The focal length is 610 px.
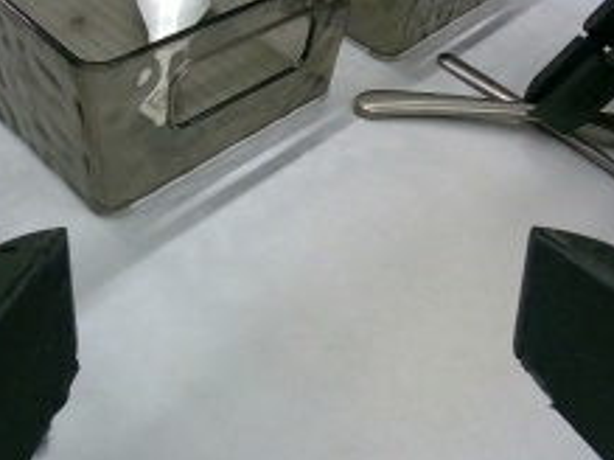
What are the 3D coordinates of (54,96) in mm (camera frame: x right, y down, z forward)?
(-94, -49, 217)

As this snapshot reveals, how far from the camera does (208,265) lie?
0.800ft

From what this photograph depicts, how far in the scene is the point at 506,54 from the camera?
0.387m

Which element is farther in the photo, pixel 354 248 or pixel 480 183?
pixel 480 183

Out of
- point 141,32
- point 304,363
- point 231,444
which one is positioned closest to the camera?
point 231,444

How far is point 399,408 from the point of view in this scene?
220 mm

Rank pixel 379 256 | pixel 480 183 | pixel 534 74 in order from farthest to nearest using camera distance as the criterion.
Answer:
pixel 534 74
pixel 480 183
pixel 379 256

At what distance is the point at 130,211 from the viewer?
0.254 meters

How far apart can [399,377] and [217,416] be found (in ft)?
0.225

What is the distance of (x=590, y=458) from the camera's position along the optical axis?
0.221 m

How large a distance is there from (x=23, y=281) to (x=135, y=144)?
0.161 meters

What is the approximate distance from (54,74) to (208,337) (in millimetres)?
110

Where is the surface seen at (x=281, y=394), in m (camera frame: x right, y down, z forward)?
(-0.009, 0.058, 0.215)

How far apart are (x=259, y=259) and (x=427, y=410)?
8.6 cm

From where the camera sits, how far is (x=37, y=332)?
0.080 meters

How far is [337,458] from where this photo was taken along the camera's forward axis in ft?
0.669

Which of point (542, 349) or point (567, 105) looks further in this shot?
point (567, 105)

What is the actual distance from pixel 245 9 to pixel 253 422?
0.494 feet

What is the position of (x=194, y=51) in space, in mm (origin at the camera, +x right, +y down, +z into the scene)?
(-42, -66, 222)

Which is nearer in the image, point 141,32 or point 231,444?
point 231,444

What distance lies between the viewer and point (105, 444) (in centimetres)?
19.1

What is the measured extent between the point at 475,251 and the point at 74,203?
0.575 ft

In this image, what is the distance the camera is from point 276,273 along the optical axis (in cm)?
24.7
